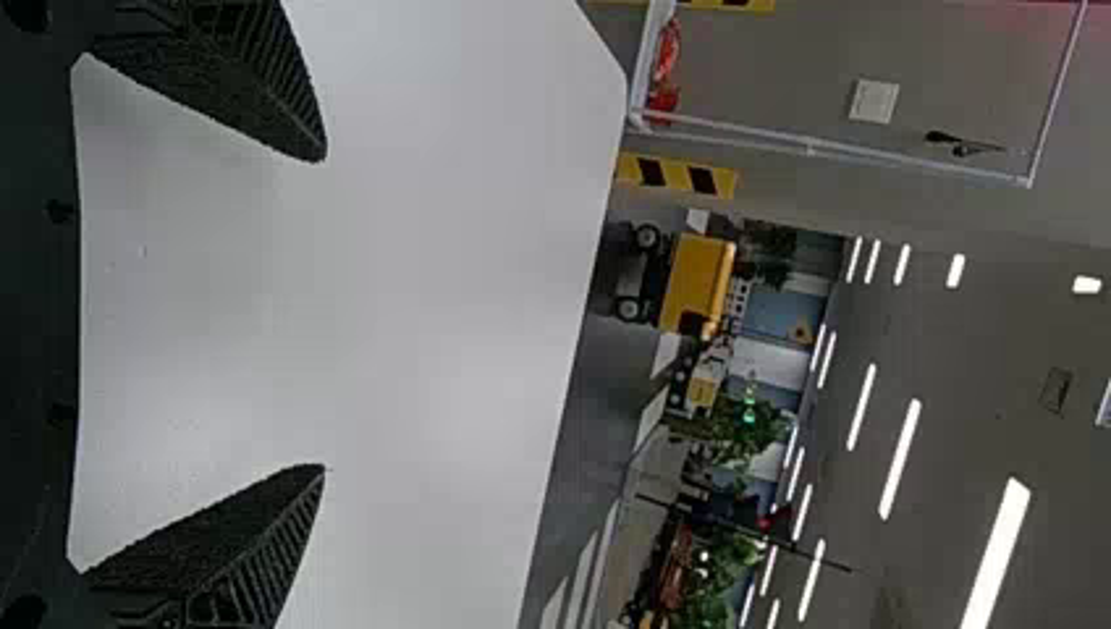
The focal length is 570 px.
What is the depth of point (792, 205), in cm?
196.7
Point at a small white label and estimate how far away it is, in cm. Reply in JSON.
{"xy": [876, 95], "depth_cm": 181.1}
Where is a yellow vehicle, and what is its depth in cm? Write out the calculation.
Position in the image: (677, 305)
Edges: (665, 328), (686, 233)
Size in pixels = √((686 - 665)² + (328 - 233)²) = 97 px
Real size ≈ 69.6 cm
Depth = focal length × real size / size in pixels = 570 × 69.6 / 97 = 409.0 cm
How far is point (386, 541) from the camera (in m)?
0.337
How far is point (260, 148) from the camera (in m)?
0.197
